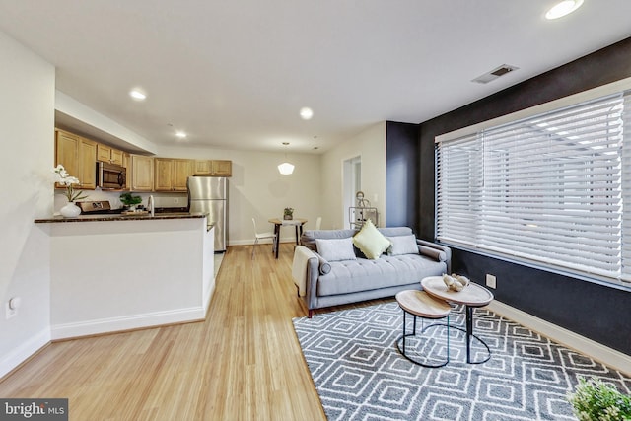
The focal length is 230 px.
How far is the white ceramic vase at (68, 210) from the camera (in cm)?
221.2
